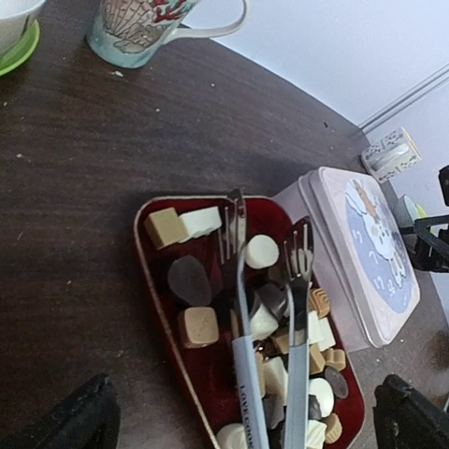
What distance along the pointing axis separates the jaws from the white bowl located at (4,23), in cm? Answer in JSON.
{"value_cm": 9.5}
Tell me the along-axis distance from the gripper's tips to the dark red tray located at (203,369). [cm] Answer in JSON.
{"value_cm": 7.4}
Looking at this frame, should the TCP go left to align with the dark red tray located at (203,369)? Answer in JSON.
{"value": true}
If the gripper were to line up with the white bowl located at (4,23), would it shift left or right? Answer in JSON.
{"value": "left"}
